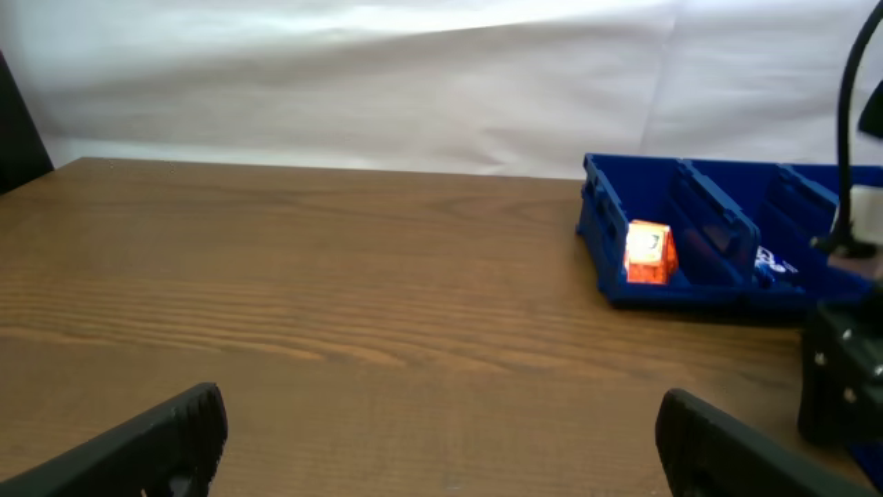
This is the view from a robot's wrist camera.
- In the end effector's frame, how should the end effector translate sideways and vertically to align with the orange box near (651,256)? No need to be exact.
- 7 in to the right and 4 in down.
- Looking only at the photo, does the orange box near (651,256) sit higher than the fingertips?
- Yes.
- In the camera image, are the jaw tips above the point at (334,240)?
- No.
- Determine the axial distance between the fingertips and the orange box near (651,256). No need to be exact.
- 11 in.
